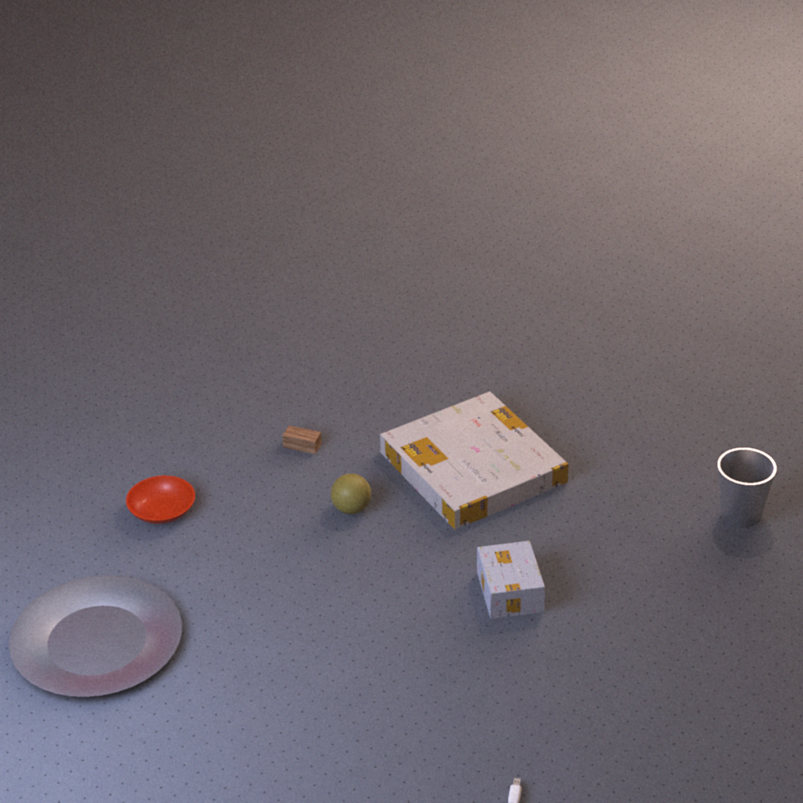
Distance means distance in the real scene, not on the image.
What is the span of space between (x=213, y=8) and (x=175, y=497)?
5.310 ft

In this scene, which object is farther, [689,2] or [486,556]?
[689,2]

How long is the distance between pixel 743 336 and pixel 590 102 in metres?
0.808

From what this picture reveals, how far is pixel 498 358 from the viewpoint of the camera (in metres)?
3.000

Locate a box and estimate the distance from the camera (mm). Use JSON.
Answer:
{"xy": [473, 459], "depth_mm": 2742}

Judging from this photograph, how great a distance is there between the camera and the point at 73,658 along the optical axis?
97.64 inches

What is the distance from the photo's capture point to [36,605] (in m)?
2.547

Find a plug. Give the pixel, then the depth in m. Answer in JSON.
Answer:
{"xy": [515, 792], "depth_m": 2.278}

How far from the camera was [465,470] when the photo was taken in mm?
2722

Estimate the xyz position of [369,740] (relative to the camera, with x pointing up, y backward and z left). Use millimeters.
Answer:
(-425, -2362, 40)

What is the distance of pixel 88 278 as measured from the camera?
3205mm

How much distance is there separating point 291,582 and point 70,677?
334 mm

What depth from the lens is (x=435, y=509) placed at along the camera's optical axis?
2709mm

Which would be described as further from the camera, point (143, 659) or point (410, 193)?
point (410, 193)

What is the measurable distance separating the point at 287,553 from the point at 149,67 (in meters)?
1.509

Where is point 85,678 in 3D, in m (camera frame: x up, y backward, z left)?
(-0.359, -2.448, 0.410)

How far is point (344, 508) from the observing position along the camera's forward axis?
2678mm

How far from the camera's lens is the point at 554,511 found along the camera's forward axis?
8.865 feet

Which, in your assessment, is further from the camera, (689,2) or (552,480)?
(689,2)
